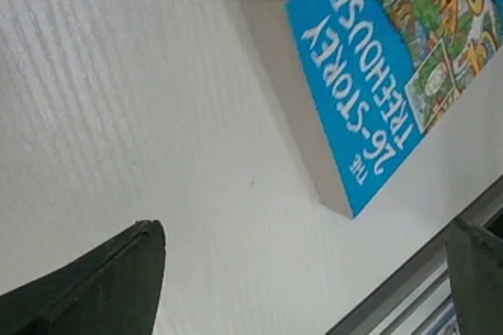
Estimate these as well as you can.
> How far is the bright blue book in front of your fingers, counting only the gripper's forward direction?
14.8cm
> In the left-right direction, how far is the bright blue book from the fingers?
Right by 4.0cm
